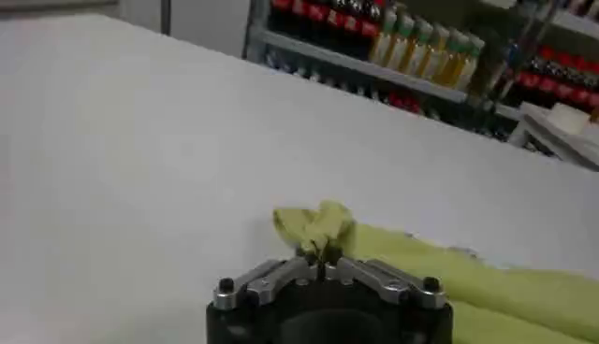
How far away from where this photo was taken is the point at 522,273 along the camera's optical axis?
0.27 metres

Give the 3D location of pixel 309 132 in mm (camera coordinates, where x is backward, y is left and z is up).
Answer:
(-429, -12, 61)

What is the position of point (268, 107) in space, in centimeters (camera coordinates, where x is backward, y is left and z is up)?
(-46.4, 4.9, 10.4)

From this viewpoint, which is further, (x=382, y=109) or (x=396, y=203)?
(x=382, y=109)

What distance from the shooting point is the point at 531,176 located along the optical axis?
0.52 metres

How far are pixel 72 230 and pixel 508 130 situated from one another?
63.78 inches

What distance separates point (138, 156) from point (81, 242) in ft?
0.36

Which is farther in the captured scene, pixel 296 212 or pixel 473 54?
pixel 473 54

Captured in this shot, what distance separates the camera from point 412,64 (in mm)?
1246

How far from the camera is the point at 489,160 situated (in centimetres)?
52.5

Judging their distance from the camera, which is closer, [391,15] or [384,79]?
[391,15]

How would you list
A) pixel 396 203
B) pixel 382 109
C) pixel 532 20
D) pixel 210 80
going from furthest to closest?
pixel 532 20 → pixel 382 109 → pixel 210 80 → pixel 396 203

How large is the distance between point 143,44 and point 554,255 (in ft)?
2.23

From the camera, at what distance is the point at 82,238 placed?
8.00 inches

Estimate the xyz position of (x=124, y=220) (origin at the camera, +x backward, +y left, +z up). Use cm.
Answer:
(-22.4, 12.8, -3.2)

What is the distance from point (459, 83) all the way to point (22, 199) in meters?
1.40

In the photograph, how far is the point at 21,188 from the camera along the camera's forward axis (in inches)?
8.80

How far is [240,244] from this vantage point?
0.771ft

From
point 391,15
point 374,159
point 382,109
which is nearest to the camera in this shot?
point 374,159

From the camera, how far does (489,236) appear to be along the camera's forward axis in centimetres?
33.5

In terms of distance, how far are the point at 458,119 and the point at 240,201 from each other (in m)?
1.29

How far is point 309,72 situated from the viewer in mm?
1424

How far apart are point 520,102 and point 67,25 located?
152.5 cm
